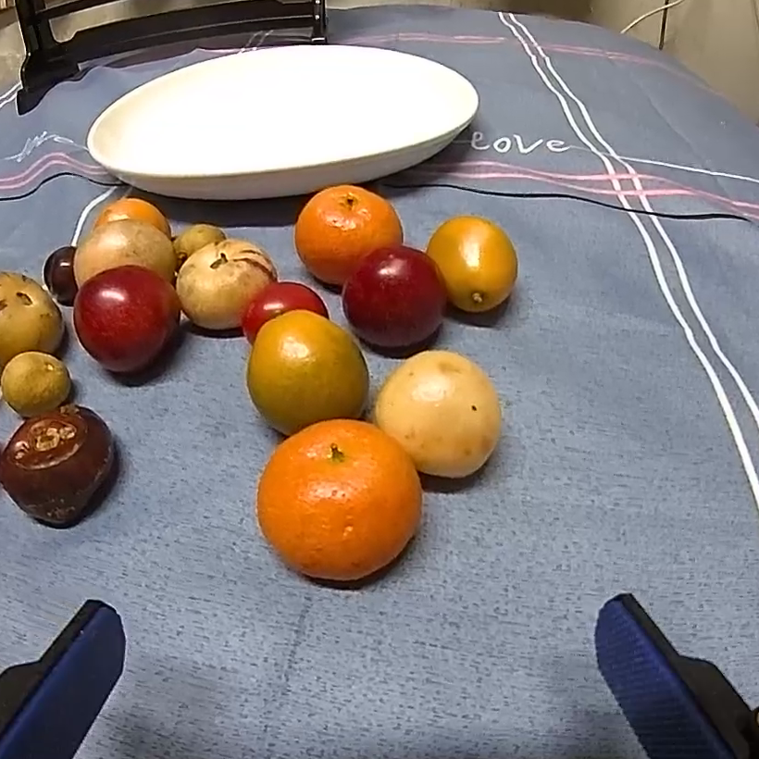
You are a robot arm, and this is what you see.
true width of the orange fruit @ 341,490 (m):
0.043
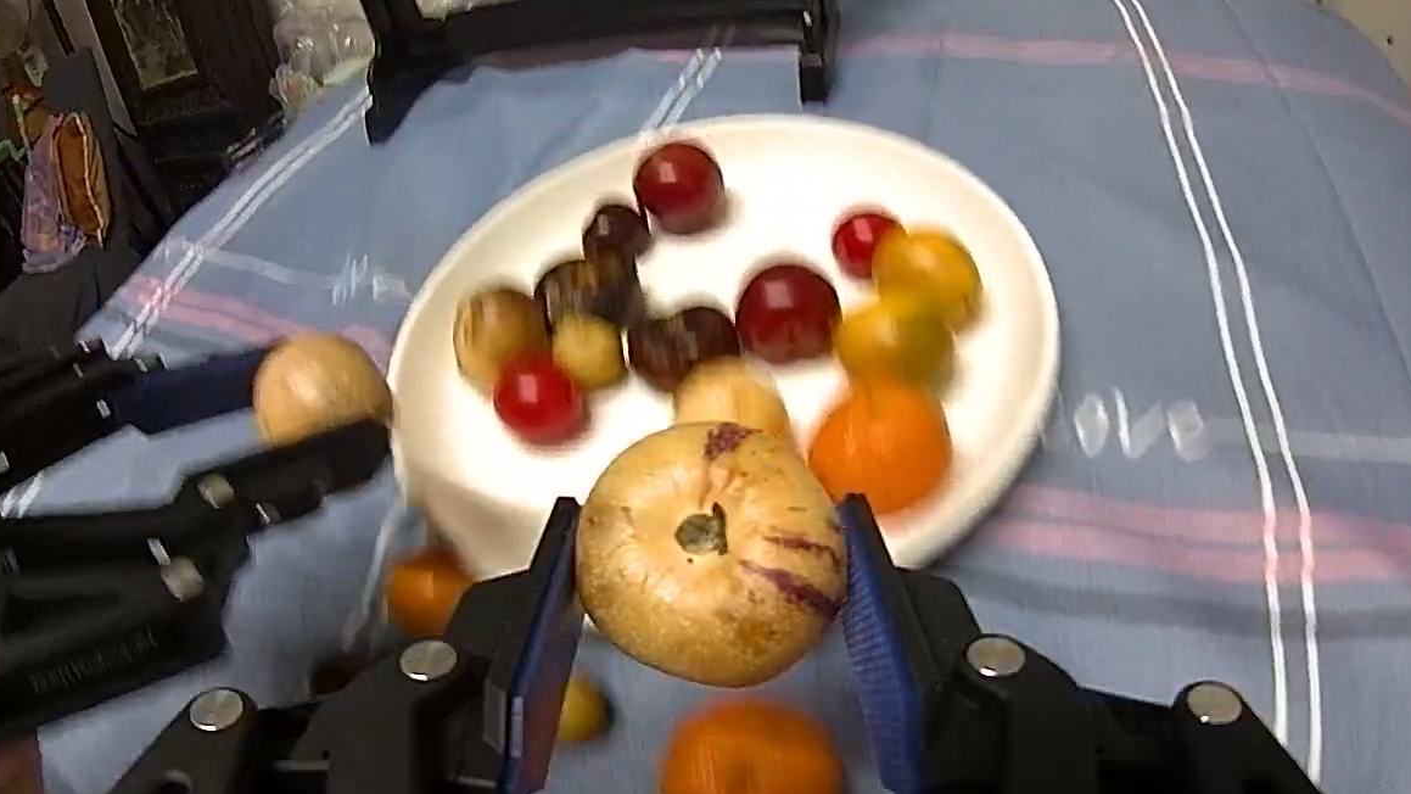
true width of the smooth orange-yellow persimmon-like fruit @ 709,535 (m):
0.038
